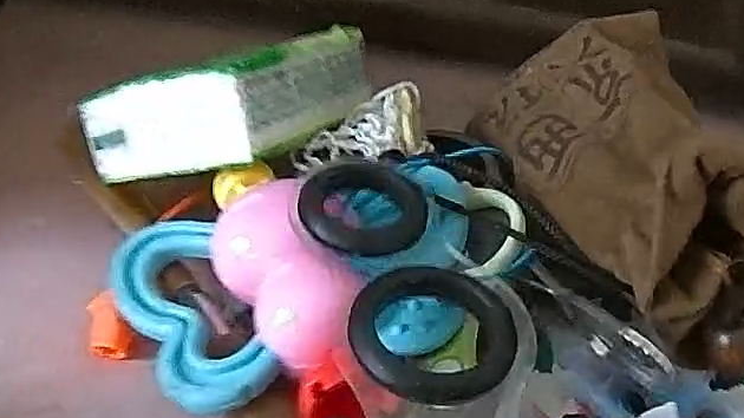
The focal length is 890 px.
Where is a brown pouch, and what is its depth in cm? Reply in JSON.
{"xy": [677, 208], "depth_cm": 18.2}
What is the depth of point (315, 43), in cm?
21.3
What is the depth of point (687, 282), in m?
0.187
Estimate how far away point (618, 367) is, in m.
0.180
